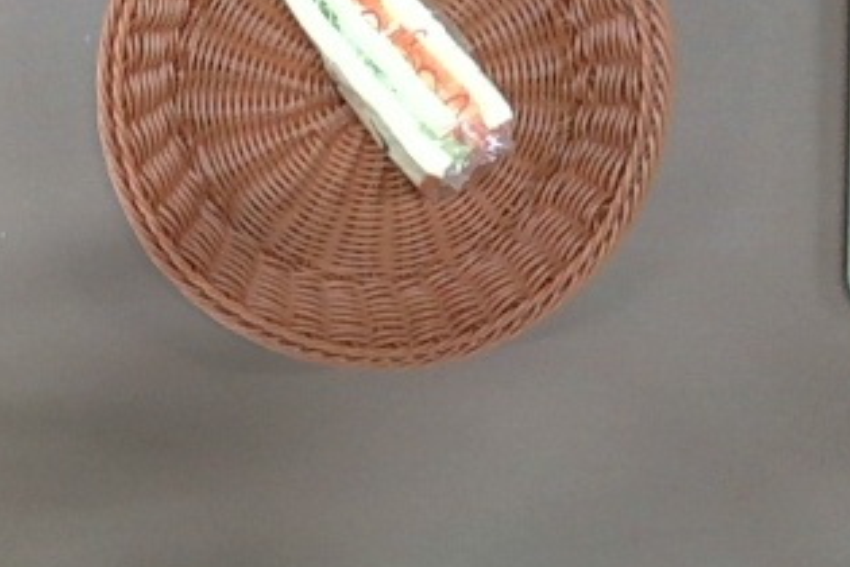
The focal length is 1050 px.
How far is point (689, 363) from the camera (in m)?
0.630
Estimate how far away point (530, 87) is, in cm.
57.0
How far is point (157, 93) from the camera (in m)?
0.563
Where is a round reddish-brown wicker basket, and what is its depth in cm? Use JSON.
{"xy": [222, 166], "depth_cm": 58.7}
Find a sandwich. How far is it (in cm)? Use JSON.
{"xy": [395, 55], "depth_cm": 48.9}
